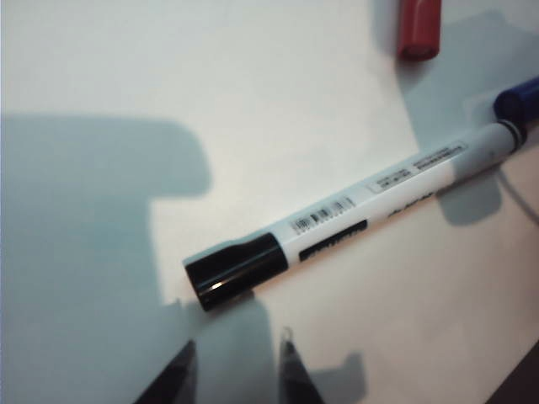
To push the red cap at (419, 27) off the nearer of the photo's left and right edges, which side of it do I poke, left or right?
Answer: left
For someone behind the camera facing the same way, is the red cap at (419, 27) on their right-hand side?
Answer: yes
